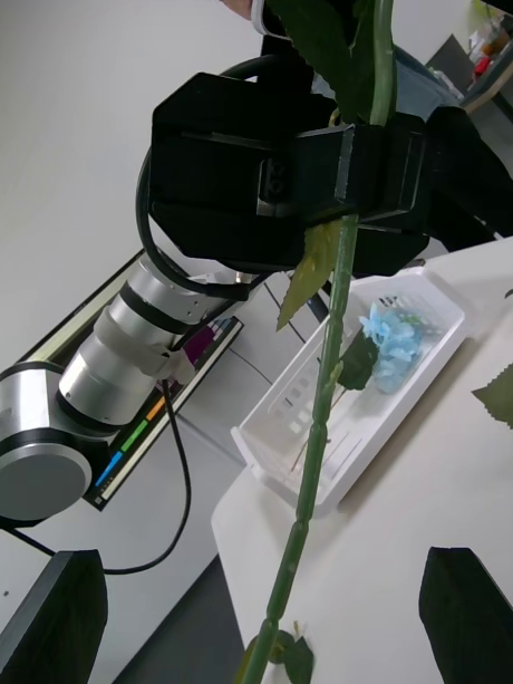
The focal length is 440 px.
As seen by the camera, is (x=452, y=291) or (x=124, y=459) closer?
(x=452, y=291)

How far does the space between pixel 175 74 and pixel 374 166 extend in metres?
2.50

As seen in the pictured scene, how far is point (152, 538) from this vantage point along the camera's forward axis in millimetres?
2366

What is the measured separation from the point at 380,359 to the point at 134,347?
423mm

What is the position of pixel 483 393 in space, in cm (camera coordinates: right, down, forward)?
(17.1, 3.9, 32.9)

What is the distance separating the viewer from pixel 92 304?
80.42 inches

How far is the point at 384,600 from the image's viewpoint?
425 mm

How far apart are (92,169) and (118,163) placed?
0.13 m

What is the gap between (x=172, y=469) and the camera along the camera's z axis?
7.716 ft

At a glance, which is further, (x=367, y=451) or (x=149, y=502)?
(x=149, y=502)

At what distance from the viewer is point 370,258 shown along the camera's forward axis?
0.19 m

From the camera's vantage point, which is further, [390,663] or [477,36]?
[477,36]

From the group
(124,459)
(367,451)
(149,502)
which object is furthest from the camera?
(149,502)

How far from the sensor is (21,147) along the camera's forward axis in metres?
2.08

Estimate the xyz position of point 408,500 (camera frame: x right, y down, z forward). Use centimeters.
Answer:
(17.2, 18.0, 49.4)

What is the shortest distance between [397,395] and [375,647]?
1.093 feet

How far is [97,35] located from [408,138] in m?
2.58

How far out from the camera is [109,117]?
7.088 ft

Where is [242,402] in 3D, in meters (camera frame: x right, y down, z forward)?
(-0.076, 0.327, 2.382)

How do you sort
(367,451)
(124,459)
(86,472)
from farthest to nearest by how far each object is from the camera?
(124,459), (367,451), (86,472)

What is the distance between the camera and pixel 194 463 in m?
2.37

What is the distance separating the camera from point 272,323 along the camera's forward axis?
7.885ft

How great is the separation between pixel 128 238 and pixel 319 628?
2.12m
